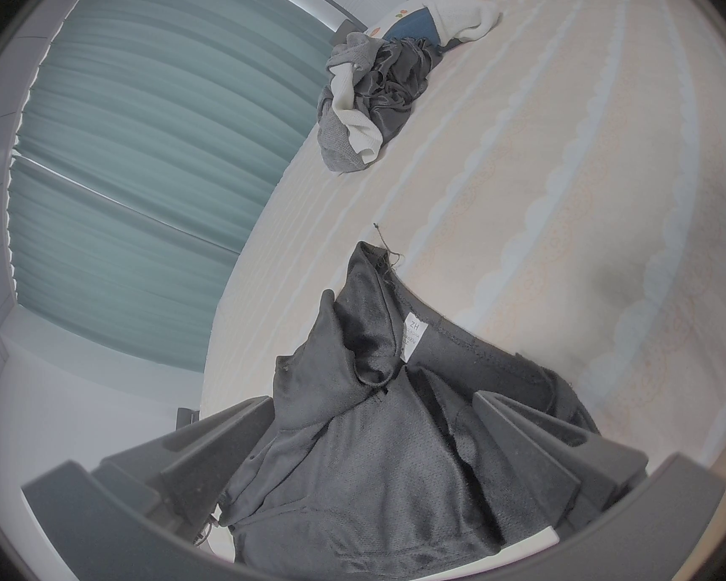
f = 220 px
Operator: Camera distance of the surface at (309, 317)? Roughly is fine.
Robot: 28 cm.
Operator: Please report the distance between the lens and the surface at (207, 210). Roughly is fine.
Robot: 130 cm.
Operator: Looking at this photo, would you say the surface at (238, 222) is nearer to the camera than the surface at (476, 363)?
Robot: No.
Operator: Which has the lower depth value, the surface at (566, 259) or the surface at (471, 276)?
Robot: The surface at (566, 259).
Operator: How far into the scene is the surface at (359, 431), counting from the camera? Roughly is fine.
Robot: 14 cm.
